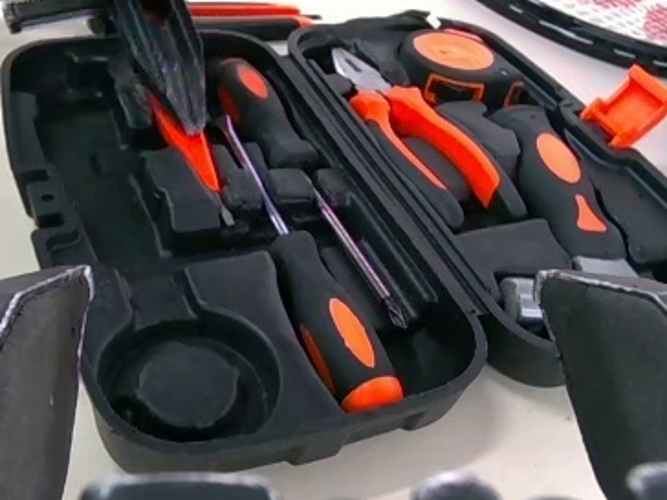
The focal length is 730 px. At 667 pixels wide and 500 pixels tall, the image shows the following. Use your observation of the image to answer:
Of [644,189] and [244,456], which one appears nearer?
[244,456]

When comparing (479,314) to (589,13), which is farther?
(589,13)

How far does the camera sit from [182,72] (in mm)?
324

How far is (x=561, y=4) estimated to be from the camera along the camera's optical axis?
58.5 cm

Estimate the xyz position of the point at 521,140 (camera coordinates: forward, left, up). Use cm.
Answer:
(36.9, -9.2, 5.4)

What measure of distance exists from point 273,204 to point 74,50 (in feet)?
0.440

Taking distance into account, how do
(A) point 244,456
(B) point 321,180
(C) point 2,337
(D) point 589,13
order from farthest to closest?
(D) point 589,13, (B) point 321,180, (A) point 244,456, (C) point 2,337

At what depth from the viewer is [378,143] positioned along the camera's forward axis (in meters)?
0.338

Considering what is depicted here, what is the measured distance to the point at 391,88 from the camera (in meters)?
0.380

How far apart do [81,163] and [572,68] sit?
350 mm

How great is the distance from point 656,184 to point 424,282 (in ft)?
0.491

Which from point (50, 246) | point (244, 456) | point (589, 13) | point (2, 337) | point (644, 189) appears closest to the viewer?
point (2, 337)

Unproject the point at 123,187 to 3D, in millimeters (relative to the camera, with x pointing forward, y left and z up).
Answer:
(309, 90, 27)

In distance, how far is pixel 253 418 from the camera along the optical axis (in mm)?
225

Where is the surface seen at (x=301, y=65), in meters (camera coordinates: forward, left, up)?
(0.375, 0.017, 0.095)

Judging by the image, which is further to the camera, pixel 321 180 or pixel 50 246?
pixel 321 180

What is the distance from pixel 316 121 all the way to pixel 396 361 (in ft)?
0.424

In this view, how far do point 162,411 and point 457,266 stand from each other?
0.414ft

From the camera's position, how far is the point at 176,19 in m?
0.326

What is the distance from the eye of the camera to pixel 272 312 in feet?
0.829

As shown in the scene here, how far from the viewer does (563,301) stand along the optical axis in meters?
0.100

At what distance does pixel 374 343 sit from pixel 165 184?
10.7cm

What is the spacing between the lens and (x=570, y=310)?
0.321 ft
